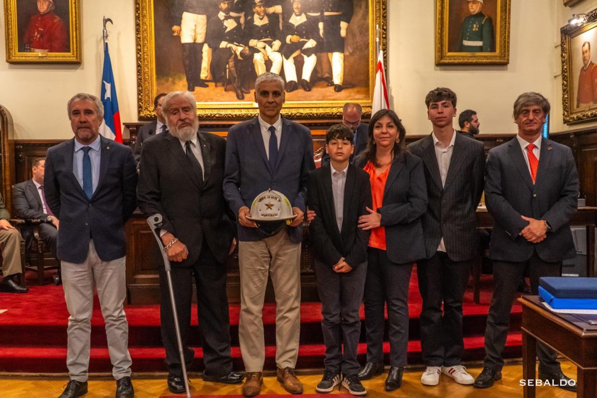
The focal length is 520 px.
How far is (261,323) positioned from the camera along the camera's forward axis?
10.5ft

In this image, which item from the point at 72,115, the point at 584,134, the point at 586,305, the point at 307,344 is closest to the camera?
the point at 586,305

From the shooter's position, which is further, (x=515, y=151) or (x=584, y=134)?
(x=584, y=134)

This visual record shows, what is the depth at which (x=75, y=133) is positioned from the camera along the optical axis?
3.13 metres

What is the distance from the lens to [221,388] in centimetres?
328

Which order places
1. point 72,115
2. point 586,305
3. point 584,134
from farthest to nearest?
point 584,134
point 72,115
point 586,305

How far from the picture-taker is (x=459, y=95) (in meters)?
6.96

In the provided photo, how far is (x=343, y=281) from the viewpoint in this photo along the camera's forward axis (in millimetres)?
3160

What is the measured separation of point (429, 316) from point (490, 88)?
4.64 m

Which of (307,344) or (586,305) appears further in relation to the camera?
(307,344)

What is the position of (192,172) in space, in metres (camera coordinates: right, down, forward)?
(-0.65, -0.16, 3.16)

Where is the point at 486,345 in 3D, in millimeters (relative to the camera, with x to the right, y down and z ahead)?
(1199, 937, 3285)

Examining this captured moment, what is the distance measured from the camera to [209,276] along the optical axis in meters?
3.28

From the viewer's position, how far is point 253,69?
6785 millimetres

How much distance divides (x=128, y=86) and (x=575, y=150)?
5694 mm

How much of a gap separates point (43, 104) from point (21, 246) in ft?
7.31

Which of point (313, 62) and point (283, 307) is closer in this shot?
point (283, 307)

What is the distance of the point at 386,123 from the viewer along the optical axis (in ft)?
10.4

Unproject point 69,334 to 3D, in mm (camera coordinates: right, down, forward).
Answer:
(-1388, 822, 3117)

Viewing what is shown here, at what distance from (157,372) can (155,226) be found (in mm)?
1192

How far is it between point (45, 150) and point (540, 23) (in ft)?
22.2

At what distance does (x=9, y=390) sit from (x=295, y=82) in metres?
4.83

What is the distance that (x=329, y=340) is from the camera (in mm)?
3164
